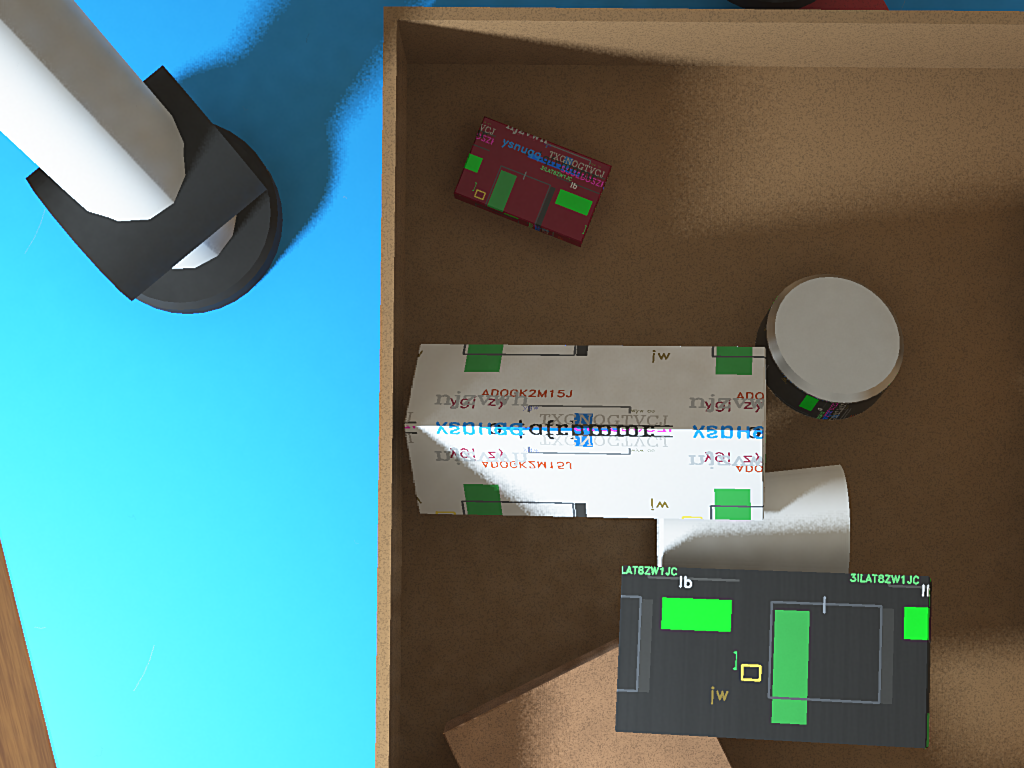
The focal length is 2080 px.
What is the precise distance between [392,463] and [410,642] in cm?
15.5

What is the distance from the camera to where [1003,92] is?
4.262 feet

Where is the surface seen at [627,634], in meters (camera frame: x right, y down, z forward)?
(0.065, 0.142, 1.180)

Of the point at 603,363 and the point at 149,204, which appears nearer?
the point at 149,204

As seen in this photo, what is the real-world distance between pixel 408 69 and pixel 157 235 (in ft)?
0.825

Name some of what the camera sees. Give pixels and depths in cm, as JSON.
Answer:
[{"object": "box", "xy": [532, 181], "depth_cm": 127.2}]

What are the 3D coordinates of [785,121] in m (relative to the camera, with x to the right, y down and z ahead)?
(0.170, -0.164, 1.298)

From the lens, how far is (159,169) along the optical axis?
1.079 metres

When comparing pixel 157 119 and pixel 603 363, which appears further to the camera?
pixel 603 363

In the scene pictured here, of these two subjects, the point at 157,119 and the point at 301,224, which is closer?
the point at 157,119

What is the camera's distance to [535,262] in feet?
4.240

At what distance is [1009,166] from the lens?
1296mm

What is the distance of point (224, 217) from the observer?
1139mm

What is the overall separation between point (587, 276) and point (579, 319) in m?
0.027

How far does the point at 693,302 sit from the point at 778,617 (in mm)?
224

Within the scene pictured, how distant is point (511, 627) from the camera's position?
1279mm

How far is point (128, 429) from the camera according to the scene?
50.76 inches

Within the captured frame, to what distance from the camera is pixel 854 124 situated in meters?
1.298
